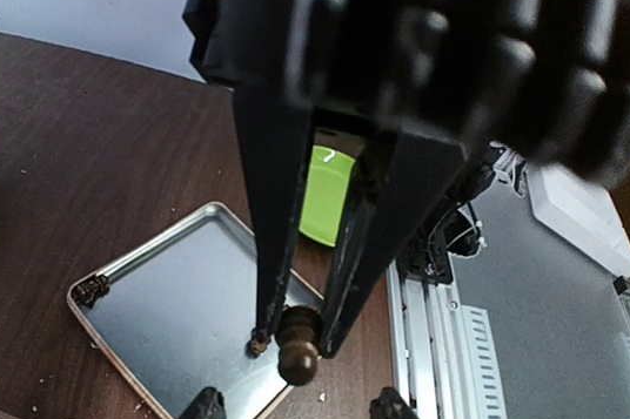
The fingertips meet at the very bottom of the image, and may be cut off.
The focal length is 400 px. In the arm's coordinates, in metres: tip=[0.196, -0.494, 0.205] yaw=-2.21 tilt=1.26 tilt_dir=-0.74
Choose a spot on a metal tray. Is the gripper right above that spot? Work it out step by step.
Metal tray: pixel (173, 322)
Where the gripper would land: below the image
Error right in the image ≈ -0.044 m
Error up in the image ≈ 0.114 m
Image right, in the arm's axes = (cos(yaw), sin(yaw)) = (cos(-2.21), sin(-2.21)) = (-0.597, -0.803)
Image up, in the arm's axes = (-sin(yaw), cos(yaw)) = (0.803, -0.597)
Move = error right · image right + error up · image up = -0.044 · (-0.597, -0.803) + 0.114 · (0.803, -0.597) = (0.118, -0.033) m
Target = tip + move = (0.196, -0.494) + (0.118, -0.033) = (0.314, -0.527) m
Length of the move = √(0.118² + (-0.033)²) = 0.123 m
Lined up (within 0.02 m)? 0.123 ≥ 0.02, so no
